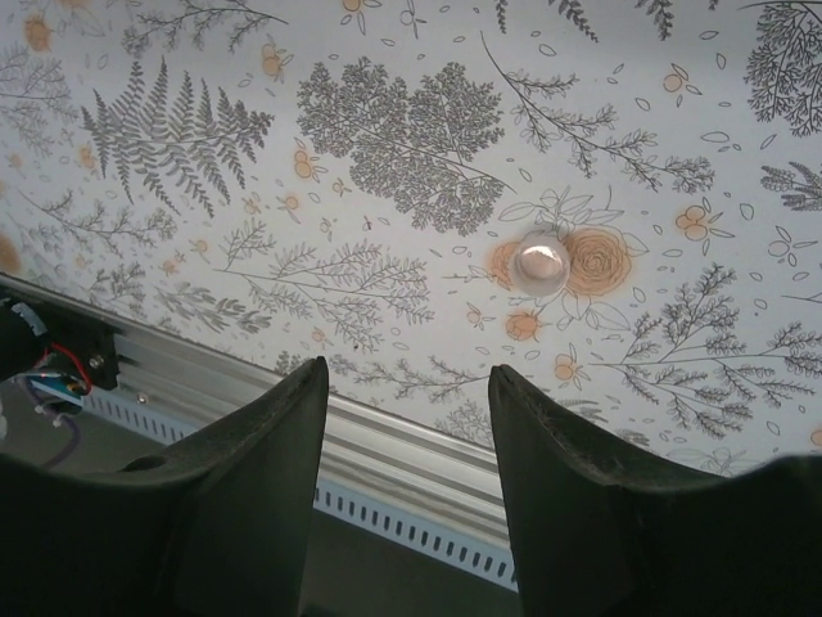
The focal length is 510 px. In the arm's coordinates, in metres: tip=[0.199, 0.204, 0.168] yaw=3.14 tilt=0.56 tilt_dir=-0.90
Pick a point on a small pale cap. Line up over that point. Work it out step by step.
Small pale cap: at (541, 264)
Spot straight below the gripper: (514, 229)
Offset right in the image ≈ 0.017 m
Offset up in the image ≈ -0.018 m
Image right, in the arm's axes = (cos(yaw), sin(yaw)) = (cos(3.14), sin(3.14)) = (-1.000, 0.002)
Image up, in the arm's axes = (-sin(yaw), cos(yaw)) = (-0.002, -1.000)
Move = offset right · image right + offset up · image up = 0.017 · (-1.000, 0.002) + (-0.018) · (-0.002, -1.000) = (-0.017, 0.018) m
New position = tip + move = (0.199, 0.204) + (-0.017, 0.018) = (0.182, 0.222) m
Distance to move = √((-0.017)² + 0.018²) = 0.025 m
Lined up before the move (within 0.02 m)? 0.025 ≥ 0.02, so no
